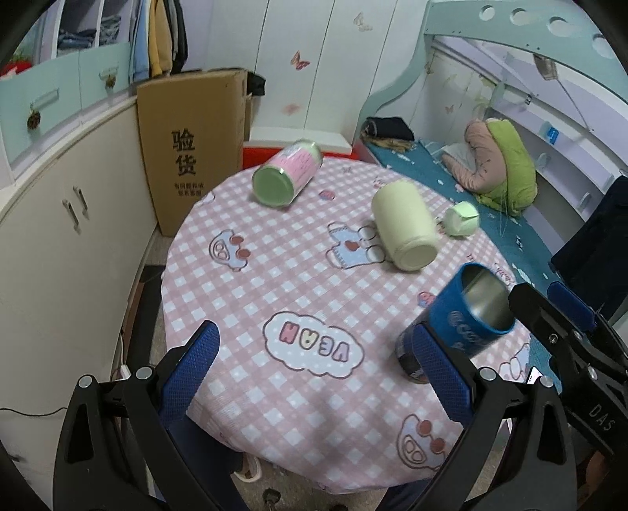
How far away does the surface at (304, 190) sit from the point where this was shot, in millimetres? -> 401 mm
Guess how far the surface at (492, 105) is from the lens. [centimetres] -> 137.5 cm
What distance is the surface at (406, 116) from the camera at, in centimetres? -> 154.5 cm
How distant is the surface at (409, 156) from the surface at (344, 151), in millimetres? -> 460 mm
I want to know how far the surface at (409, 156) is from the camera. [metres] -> 1.454 m
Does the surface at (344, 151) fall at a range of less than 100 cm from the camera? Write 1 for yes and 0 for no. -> 0
